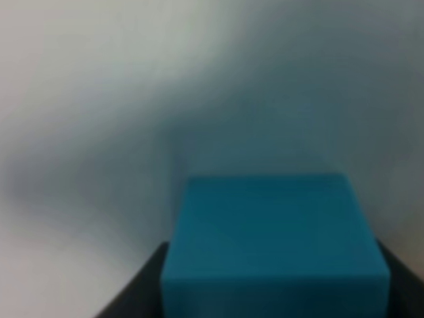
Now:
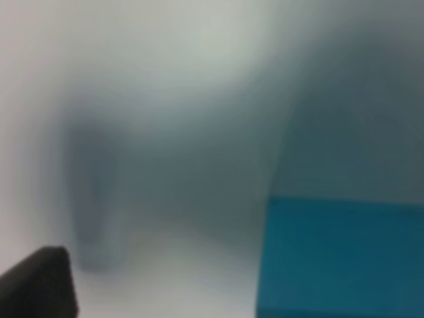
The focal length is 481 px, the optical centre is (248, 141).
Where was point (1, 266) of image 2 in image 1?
out of view
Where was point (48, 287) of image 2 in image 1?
on the gripper
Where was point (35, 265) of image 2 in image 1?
on the gripper
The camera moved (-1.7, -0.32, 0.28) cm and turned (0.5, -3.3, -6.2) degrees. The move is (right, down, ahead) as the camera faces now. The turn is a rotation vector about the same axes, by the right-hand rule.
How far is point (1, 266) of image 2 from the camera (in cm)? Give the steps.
Match in image 1: out of view, so can't triangulate
Depth ~ 14.9 cm
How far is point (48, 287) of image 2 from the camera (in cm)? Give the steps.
Match in image 1: it moves with the camera, so can't triangulate
Depth ~ 10.6 cm
